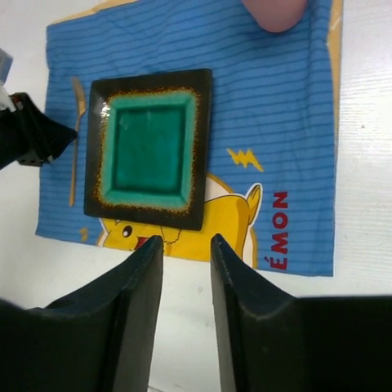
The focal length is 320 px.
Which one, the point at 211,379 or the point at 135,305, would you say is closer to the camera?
the point at 135,305

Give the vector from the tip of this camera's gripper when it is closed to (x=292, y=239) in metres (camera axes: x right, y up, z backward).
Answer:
(0.115, -0.030, -0.220)

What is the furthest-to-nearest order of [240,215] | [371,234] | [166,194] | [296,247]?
[166,194] > [240,215] > [296,247] > [371,234]

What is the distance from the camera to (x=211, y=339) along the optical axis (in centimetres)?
42.2

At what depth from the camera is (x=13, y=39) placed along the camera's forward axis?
630mm

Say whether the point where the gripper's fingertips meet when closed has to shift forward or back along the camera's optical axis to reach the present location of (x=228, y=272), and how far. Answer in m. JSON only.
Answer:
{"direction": "back", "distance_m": 0.053}

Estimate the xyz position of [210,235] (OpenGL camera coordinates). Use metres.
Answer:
(0.019, -0.051, -0.420)

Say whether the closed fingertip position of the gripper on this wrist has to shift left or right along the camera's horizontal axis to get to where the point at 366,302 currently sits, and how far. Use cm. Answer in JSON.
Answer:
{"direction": "right", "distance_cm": 2.2}

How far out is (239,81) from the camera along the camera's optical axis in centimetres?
39.9

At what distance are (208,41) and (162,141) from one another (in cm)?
14.4

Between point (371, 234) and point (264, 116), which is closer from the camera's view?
point (371, 234)

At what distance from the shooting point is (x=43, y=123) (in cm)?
45.3

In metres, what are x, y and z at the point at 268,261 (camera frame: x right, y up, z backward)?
(0.086, -0.077, -0.383)

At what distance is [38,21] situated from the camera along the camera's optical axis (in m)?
0.59

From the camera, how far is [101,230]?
512 mm

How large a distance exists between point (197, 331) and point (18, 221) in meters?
0.41

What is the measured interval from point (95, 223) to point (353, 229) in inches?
14.66

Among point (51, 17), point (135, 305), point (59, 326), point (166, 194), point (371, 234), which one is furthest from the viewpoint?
point (51, 17)

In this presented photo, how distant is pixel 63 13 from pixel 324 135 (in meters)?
0.50

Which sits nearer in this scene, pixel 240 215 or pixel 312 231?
pixel 312 231

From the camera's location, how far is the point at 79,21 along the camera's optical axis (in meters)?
0.53

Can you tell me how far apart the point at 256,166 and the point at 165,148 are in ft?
0.43

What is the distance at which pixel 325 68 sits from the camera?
0.35 m

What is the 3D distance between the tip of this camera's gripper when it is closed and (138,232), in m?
0.34

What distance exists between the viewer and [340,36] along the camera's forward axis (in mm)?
351

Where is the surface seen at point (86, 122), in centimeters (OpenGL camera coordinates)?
(-17.8, 12.1, -52.7)

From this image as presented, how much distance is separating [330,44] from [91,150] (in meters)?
0.35
